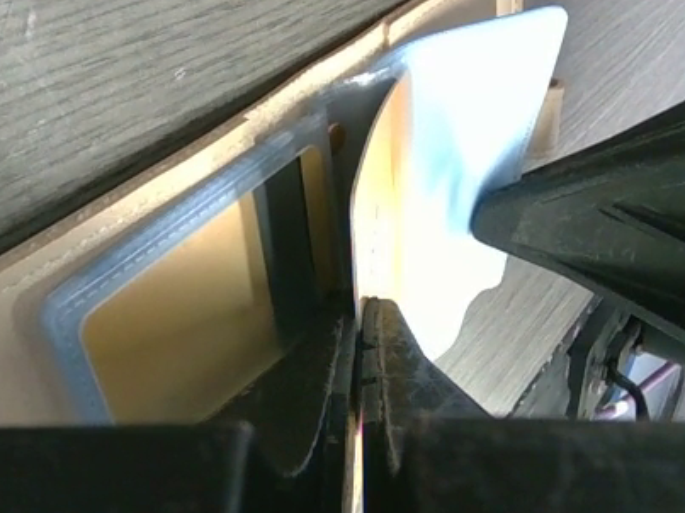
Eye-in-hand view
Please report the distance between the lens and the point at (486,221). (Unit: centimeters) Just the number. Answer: 19.8
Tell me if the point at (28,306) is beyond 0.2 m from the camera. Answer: No.
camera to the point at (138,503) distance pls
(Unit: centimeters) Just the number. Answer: 3.2
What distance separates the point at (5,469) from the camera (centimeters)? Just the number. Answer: 3.4
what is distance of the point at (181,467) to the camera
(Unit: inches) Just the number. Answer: 1.3
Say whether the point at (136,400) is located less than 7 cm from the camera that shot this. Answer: No.
